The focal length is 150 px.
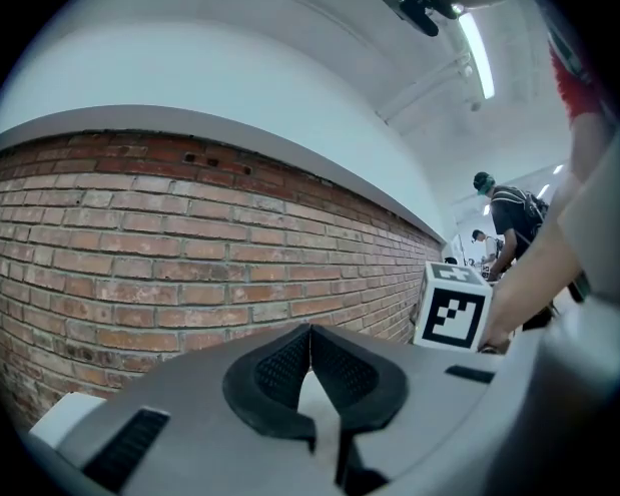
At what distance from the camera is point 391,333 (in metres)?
0.785

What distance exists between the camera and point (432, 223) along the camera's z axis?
1.481m

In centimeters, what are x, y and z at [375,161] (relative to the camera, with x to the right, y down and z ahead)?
(40.6, -53.9, 83.2)

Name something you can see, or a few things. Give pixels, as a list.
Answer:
- brick wall [137,276]

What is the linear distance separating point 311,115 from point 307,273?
27.52 inches

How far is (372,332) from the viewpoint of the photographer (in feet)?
2.235

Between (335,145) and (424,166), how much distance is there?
3.351 m

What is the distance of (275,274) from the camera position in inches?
18.37

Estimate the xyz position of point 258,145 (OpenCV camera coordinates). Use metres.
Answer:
(-0.174, -0.352, 0.449)

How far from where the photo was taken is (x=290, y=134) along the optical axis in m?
0.455

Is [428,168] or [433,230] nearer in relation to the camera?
[433,230]

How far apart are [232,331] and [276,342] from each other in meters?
0.376

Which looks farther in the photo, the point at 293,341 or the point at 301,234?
the point at 301,234

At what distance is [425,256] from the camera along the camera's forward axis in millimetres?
1484

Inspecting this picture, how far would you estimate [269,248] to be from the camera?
1.556 ft

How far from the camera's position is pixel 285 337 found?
0.287ft

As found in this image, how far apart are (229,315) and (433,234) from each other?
88.06 inches

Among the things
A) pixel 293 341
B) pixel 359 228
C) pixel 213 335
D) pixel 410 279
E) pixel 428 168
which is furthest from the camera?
pixel 428 168
